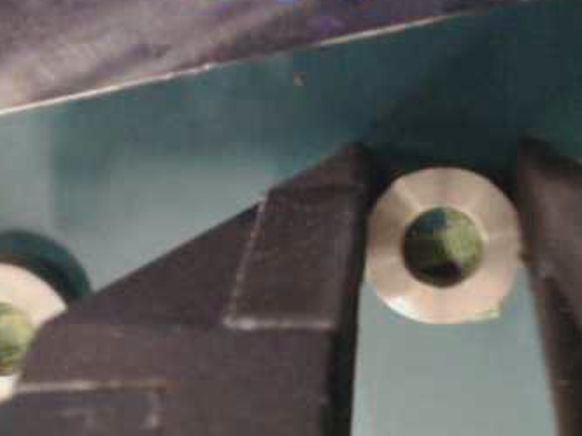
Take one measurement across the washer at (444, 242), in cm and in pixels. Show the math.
Physical span ≈ 2.5 cm
Edges: (444, 168), (444, 323)
Apparent span = 323 - 168 = 155 px
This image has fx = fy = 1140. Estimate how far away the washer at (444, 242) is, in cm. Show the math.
Depth = focal length × physical span / apparent span = 1140 × 2.5 / 155 = 18.4 cm
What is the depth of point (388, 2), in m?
0.140
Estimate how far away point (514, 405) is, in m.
0.177
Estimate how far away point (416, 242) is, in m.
0.180
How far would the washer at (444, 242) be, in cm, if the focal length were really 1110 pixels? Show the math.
Depth = focal length × physical span / apparent span = 1110 × 2.5 / 155 = 17.9 cm
